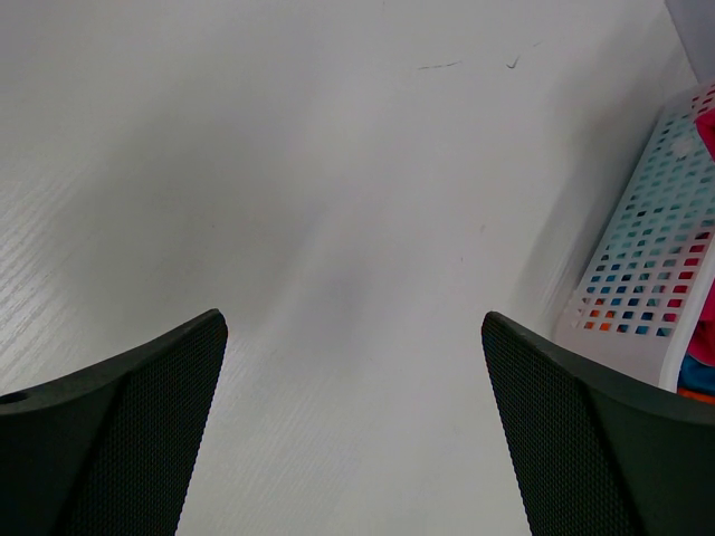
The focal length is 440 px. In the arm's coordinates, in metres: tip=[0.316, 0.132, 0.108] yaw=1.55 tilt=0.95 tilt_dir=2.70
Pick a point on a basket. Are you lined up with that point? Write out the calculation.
Basket: at (631, 313)
Where the gripper would land, going straight down: (266, 294)
Gap right in the picture ≈ 0.239 m
Gap up in the picture ≈ -0.017 m
Picture right, in the arm's axes = (cos(yaw), sin(yaw)) = (cos(1.55), sin(1.55)) = (0.021, 1.000)
Picture up, in the arm's axes = (-sin(yaw), cos(yaw)) = (-1.000, 0.021)
Move = gap right · picture right + gap up · picture up = 0.239 · (0.021, 1.000) + (-0.017) · (-1.000, 0.021) = (0.022, 0.239) m
Goal = tip + move = (0.316, 0.132) + (0.022, 0.239) = (0.338, 0.371) m
Length of the move = √(0.022² + 0.239²) = 0.240 m
Lined up (within 0.02 m)? 0.240 ≥ 0.02, so no
